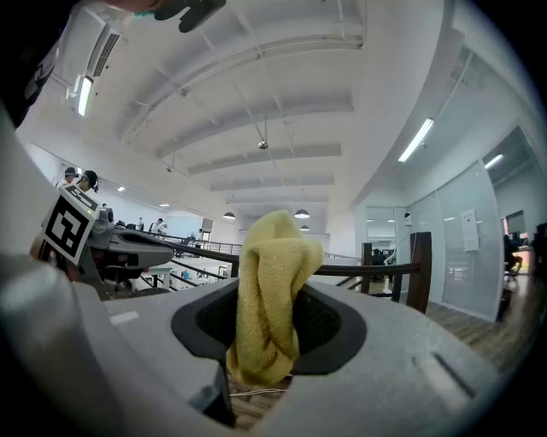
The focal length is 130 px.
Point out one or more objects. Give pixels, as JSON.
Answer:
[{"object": "cloth", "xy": [272, 282]}]

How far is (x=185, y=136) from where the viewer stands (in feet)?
9.22

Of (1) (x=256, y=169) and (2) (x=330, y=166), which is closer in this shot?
(2) (x=330, y=166)

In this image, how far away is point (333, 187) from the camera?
4429 millimetres

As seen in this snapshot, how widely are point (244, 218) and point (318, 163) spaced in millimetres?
4944

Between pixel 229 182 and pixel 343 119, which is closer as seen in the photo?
pixel 343 119

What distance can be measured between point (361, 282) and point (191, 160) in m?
5.77

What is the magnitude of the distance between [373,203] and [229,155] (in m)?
4.49

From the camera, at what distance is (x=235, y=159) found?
13.031 ft

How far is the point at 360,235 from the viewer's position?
9.707 ft

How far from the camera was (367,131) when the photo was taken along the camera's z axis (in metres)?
1.46

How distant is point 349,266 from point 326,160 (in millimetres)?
3491

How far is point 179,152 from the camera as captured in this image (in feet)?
11.44

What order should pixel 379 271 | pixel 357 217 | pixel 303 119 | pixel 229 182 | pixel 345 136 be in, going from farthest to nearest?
pixel 229 182, pixel 357 217, pixel 345 136, pixel 303 119, pixel 379 271

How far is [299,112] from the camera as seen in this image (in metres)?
2.03

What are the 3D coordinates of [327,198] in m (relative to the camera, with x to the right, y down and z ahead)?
(2.519, -0.772, 5.496)

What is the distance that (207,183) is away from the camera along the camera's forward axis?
17.470ft

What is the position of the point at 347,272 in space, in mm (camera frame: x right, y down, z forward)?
(571, 430, 846)
